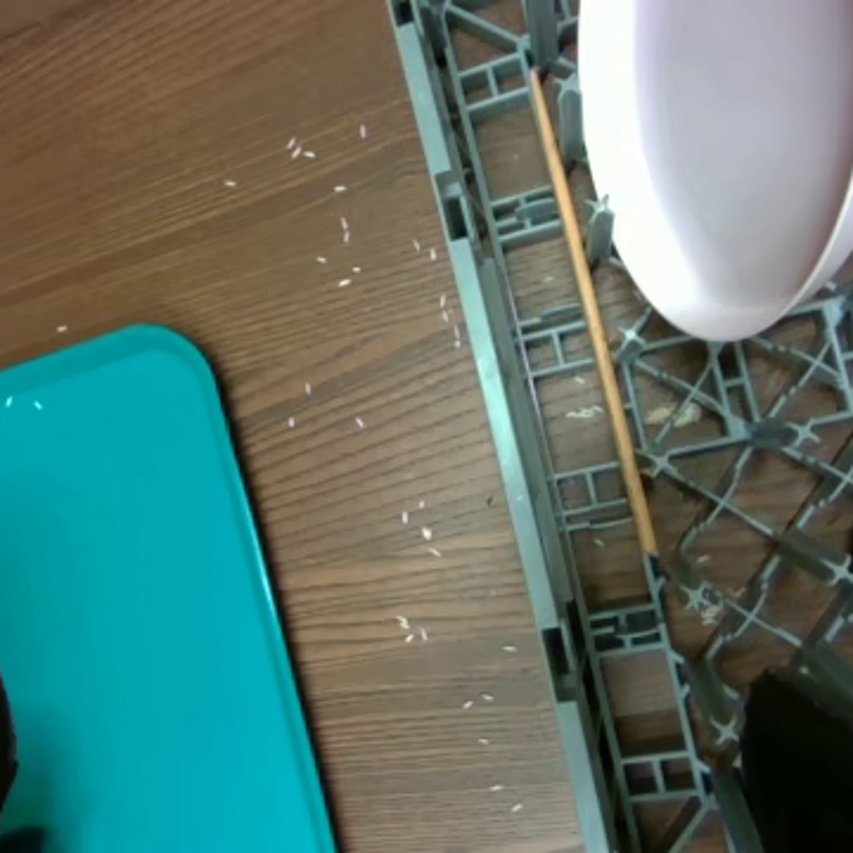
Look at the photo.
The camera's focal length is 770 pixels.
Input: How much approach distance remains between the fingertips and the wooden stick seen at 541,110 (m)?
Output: The forward distance from the fingertips along the gripper's axis to the wooden stick seen at 541,110 is 0.337 metres.
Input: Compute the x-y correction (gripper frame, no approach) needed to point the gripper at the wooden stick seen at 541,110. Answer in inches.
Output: To center the wooden stick seen at 541,110 on the tool axis, the gripper moves 3.1 inches to the right and 2.2 inches up.
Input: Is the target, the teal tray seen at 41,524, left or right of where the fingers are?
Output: To bring the tool in line with the teal tray seen at 41,524, nudge it left.
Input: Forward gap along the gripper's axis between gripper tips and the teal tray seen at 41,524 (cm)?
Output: Projected onto the approach axis, the distance from the fingertips to the teal tray seen at 41,524 comes to 33.8 centimetres.
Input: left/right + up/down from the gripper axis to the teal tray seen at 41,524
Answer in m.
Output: In the gripper frame, pointing the fingers straight at the teal tray seen at 41,524 calls for a shift of 0.212 metres to the left and 0.187 metres down.
